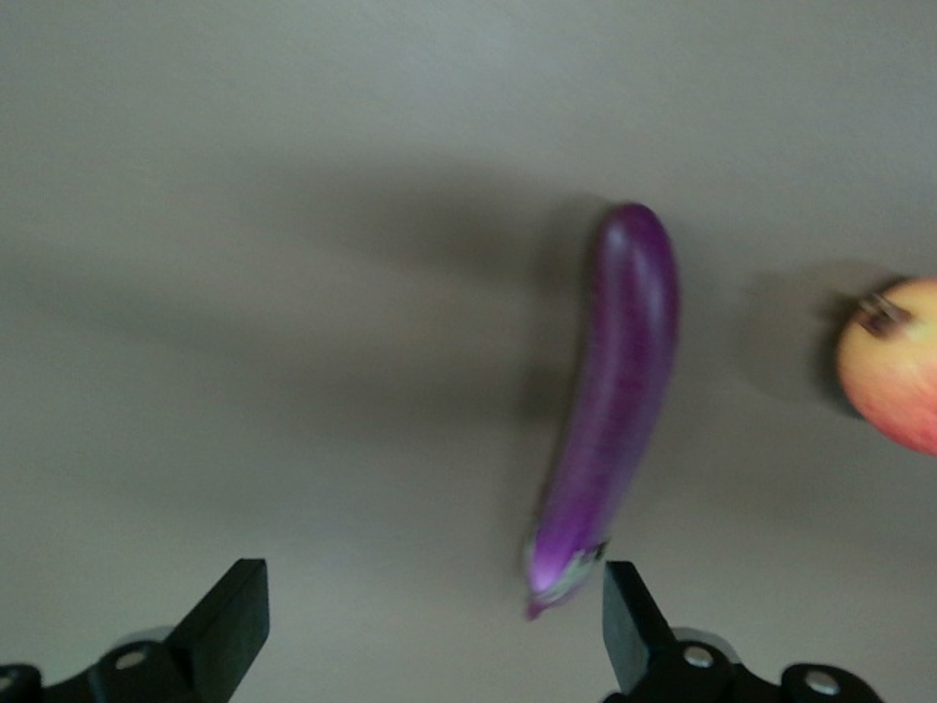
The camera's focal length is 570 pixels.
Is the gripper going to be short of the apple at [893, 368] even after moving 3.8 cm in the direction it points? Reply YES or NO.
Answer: YES
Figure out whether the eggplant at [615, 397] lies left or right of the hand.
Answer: right
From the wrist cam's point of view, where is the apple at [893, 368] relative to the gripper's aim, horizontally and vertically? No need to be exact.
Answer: right by 20 cm, up by 5 cm
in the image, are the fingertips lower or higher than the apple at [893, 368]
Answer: lower
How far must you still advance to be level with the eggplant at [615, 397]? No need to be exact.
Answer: 11 cm
